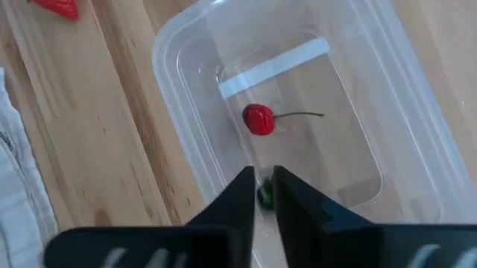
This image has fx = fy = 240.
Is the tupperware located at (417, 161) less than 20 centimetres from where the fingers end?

yes

